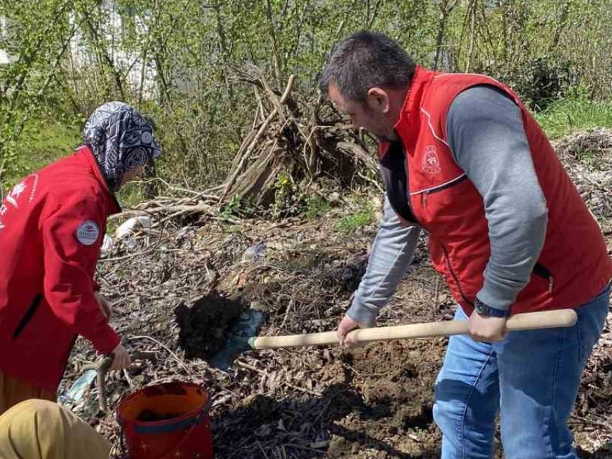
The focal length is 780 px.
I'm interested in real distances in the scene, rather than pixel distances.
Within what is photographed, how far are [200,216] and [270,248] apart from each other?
3.69 ft

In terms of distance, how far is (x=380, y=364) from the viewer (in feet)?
13.5

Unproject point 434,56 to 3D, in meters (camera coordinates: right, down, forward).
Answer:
(1.48, -2.00, 9.09)

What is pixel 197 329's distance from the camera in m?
3.70

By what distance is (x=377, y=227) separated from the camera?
5.57m

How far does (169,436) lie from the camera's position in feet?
11.2

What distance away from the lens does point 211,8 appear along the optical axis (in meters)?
8.05

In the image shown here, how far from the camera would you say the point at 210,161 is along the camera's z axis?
26.9 ft

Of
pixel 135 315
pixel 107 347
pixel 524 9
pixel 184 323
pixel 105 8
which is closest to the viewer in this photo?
pixel 107 347

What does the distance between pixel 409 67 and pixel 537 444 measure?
1.25 m

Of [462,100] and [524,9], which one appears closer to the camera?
[462,100]

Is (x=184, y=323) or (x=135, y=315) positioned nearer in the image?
(x=184, y=323)

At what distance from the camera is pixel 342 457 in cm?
368

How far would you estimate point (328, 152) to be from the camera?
6.31m

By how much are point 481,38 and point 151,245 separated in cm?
590

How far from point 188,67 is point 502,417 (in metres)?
6.59

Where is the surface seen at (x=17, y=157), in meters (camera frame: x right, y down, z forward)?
(-3.10, -0.77, 8.21)

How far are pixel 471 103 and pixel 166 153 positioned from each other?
21.2 feet

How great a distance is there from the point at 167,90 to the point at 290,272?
438cm

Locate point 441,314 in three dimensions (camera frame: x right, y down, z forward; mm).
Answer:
(766, 481, 4468)

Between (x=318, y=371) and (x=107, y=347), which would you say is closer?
(x=107, y=347)

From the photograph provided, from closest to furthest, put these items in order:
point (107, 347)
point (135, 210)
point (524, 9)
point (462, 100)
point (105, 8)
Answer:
point (462, 100)
point (107, 347)
point (135, 210)
point (105, 8)
point (524, 9)

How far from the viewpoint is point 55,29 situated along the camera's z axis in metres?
7.96
